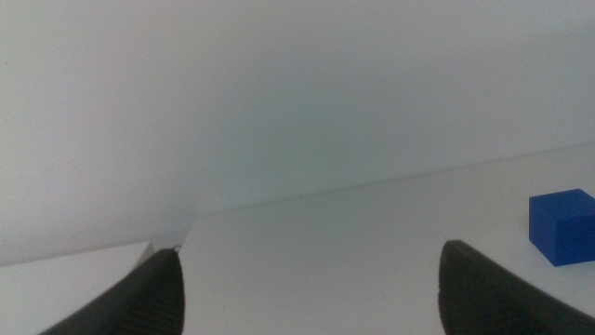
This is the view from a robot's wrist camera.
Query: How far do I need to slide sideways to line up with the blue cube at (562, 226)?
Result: right: 23.4 cm
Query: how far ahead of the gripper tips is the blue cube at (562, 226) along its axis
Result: around 23.0 cm
